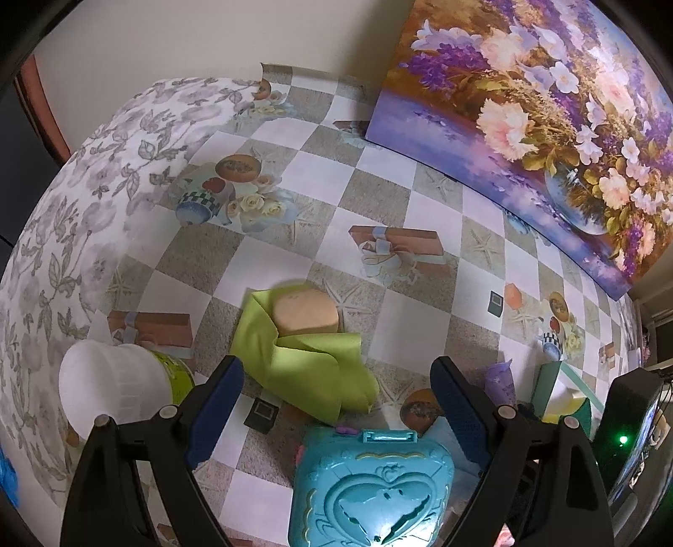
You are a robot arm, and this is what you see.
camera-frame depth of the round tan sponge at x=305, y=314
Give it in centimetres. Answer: About 18 centimetres from the camera.
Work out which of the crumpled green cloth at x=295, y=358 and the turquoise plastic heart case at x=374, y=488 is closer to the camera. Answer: The turquoise plastic heart case is the nearer one.
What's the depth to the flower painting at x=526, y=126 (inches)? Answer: Roughly 8 inches.
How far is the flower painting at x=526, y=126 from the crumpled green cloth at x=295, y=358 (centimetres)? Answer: About 34 centimetres, straight-line.
